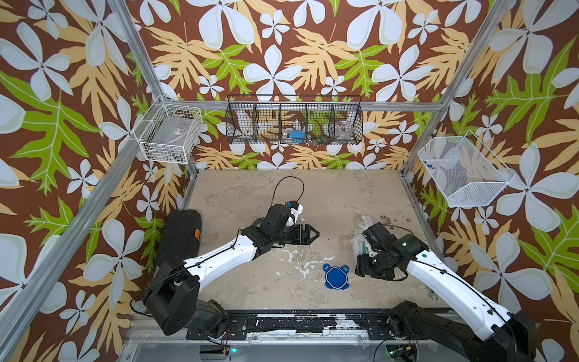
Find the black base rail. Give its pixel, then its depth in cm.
(372, 325), 76.1 cm
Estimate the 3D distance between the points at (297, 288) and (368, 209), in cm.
50.5
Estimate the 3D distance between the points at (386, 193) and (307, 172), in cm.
43.0
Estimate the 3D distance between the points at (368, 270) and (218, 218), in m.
0.693
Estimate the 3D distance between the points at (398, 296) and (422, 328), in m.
0.247
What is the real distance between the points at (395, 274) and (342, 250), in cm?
27.2
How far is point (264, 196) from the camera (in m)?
1.121
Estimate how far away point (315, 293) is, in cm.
83.4
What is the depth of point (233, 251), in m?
0.537
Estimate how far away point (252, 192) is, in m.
1.144
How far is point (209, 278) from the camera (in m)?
0.477
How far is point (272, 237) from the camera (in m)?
0.642
